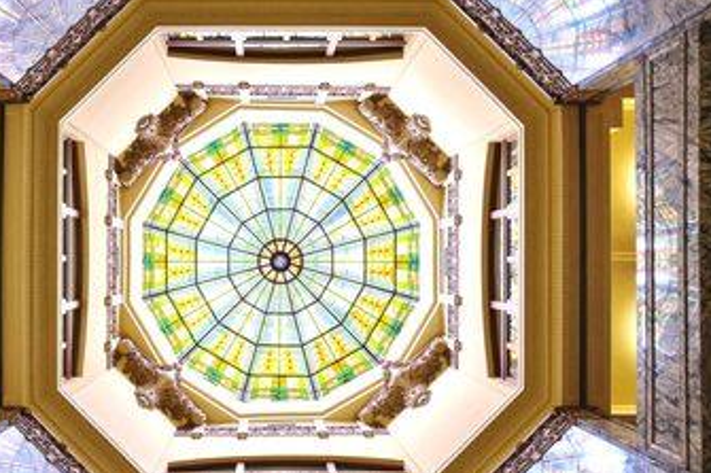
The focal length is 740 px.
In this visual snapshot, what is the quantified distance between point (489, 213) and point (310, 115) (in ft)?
14.8

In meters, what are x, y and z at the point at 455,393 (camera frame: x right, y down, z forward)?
(1.55, 2.48, 11.80)

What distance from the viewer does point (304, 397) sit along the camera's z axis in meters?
15.2

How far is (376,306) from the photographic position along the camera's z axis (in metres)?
15.6

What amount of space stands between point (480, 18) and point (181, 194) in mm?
7864

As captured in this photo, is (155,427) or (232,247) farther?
(232,247)

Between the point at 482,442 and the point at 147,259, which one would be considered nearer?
the point at 482,442

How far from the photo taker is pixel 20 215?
878 cm

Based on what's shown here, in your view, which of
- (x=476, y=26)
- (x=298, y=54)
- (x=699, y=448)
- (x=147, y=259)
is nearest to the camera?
(x=699, y=448)

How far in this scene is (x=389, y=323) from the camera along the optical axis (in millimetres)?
15313

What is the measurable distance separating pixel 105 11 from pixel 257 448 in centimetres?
723

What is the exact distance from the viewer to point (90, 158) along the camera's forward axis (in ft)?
35.2

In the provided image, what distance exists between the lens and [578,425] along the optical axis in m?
8.81

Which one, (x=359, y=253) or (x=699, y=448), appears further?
(x=359, y=253)

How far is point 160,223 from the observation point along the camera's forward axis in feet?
48.7

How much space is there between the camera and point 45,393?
9038 mm

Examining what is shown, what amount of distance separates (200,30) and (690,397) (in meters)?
6.93

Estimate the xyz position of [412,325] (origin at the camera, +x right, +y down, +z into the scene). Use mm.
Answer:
(1078, 1727, 14403)

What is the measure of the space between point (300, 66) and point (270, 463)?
644 cm

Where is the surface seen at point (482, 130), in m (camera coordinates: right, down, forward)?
(1.80, -1.52, 10.98)

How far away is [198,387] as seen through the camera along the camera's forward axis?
1396cm

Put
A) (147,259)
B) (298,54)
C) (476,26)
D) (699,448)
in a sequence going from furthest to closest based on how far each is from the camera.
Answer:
(147,259)
(298,54)
(476,26)
(699,448)

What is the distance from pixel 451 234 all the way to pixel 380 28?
4.50 metres
